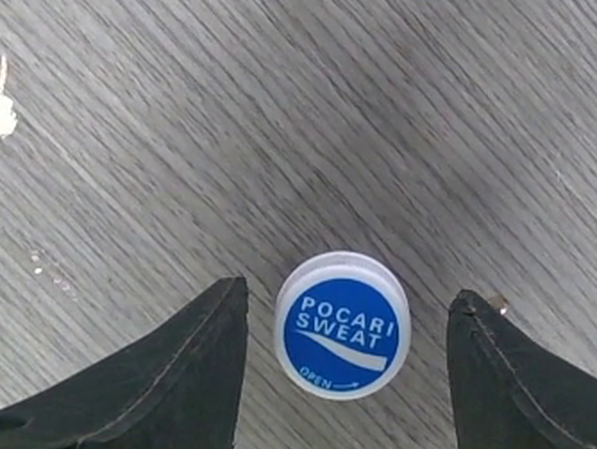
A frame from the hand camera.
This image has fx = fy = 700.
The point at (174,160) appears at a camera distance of 159 millimetres.
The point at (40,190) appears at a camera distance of 162 millimetres.
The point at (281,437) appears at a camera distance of 165 millimetres.
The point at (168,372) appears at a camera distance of 97 millimetres.
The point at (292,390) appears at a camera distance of 163 millimetres.
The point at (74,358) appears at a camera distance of 166 millimetres.
